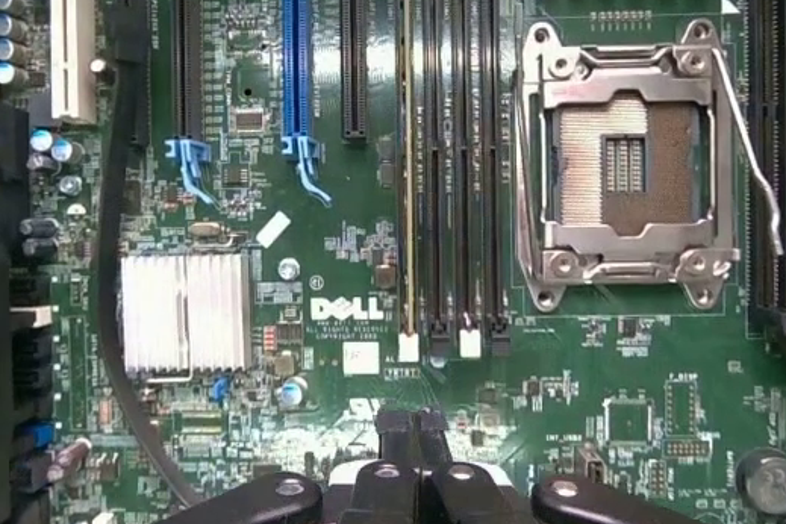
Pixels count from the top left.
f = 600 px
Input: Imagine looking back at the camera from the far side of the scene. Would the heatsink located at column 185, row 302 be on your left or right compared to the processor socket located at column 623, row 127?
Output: right
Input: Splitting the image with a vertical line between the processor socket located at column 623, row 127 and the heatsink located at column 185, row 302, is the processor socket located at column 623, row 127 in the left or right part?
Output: right
